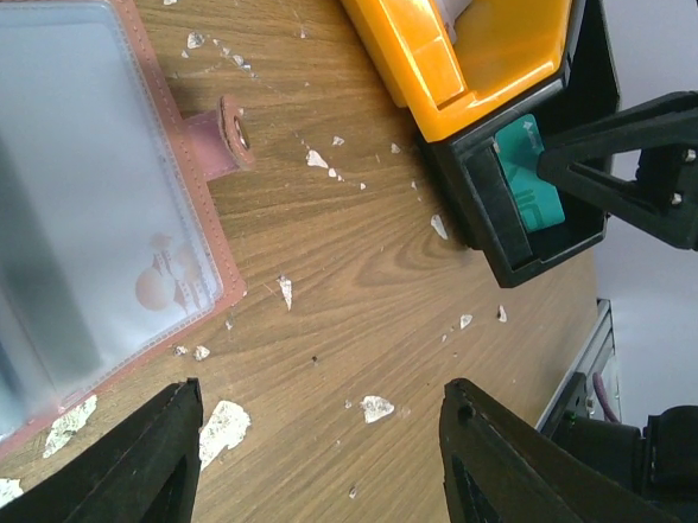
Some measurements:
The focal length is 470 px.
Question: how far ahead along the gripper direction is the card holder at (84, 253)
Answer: Approximately 3.6cm

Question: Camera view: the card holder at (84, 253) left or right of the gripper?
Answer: Left

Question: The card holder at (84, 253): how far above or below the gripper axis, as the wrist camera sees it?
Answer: 1.8cm up

